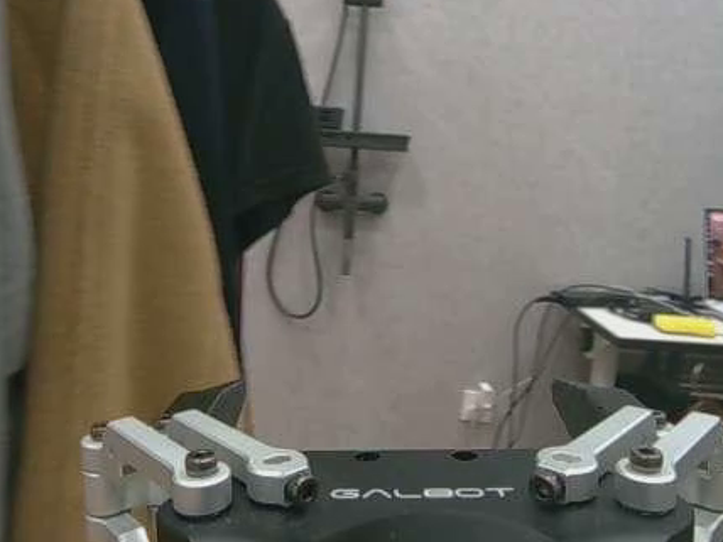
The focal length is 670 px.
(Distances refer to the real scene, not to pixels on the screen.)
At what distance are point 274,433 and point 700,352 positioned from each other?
1.13m

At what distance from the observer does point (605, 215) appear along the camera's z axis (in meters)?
1.82

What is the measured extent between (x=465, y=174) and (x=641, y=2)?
2.137ft

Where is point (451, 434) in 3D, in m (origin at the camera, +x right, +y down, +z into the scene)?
(0.259, 0.465, 1.920)

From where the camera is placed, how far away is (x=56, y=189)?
353 mm

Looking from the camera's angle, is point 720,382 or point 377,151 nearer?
point 720,382

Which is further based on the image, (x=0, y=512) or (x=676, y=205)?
(x=676, y=205)

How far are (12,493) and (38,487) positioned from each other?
19 mm

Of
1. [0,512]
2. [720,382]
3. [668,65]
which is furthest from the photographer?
[668,65]

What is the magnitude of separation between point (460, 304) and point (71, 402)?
5.141 feet

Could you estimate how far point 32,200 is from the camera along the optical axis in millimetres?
357

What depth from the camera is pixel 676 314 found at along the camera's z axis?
147.7 cm

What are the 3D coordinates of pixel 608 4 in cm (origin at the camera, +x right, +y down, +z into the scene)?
(66.0, -71.2, 173.0)

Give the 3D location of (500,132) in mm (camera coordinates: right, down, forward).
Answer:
(378, -377, 1786)

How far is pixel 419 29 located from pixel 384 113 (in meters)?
0.24

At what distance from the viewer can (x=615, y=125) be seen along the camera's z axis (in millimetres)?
1781

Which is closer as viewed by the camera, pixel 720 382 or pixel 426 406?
pixel 720 382

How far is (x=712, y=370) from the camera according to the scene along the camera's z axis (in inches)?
54.64

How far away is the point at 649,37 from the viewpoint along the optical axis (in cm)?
174.2

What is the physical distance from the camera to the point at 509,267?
184.4 cm

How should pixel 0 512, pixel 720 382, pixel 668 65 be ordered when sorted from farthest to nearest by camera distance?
pixel 668 65
pixel 720 382
pixel 0 512

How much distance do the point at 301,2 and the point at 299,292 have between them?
0.78 metres

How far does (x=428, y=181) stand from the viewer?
180.9 cm
